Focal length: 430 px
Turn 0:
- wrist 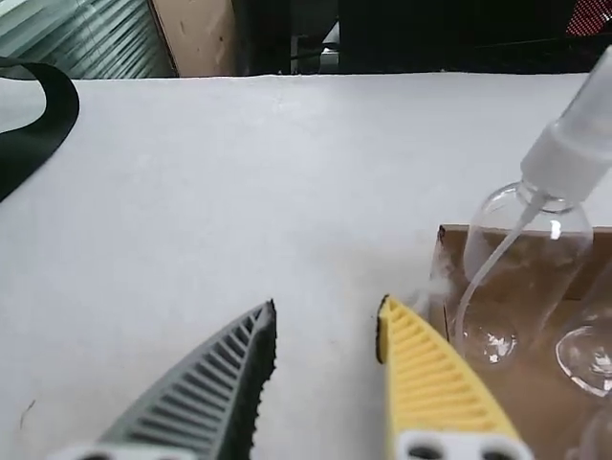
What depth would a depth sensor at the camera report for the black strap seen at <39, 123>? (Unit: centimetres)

Somewhere near 41.6 cm.

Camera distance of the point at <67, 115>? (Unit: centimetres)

43.4 cm, roughly.

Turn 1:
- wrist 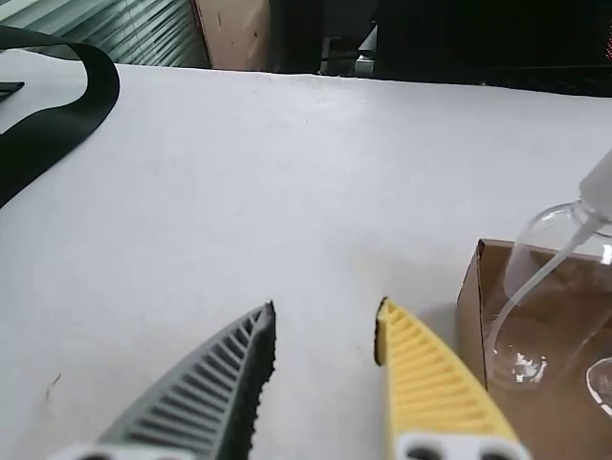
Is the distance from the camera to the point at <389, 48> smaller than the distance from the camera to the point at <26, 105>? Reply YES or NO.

NO

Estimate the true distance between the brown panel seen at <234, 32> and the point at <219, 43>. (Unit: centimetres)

Around 10.2 cm, point to point.

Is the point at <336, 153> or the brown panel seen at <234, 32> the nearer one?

It looks like the point at <336, 153> is nearer.

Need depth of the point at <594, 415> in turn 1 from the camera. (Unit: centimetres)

Approximately 21.7 cm.

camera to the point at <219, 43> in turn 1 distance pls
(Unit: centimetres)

It's roughly 103.7 cm from the lens.

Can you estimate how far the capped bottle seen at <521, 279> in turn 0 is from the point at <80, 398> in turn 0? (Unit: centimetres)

That's roughly 23.1 cm.

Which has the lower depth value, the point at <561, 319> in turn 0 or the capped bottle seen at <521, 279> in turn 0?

The capped bottle seen at <521, 279> in turn 0 is nearer the lens.

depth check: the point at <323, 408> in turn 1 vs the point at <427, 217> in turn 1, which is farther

That would be the point at <427, 217> in turn 1.

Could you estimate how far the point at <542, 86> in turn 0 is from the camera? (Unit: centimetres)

Around 42.9 cm.

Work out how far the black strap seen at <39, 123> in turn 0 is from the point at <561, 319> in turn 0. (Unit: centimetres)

46.0 cm or so.

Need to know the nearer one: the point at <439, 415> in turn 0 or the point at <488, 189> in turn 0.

That's the point at <439, 415> in turn 0.

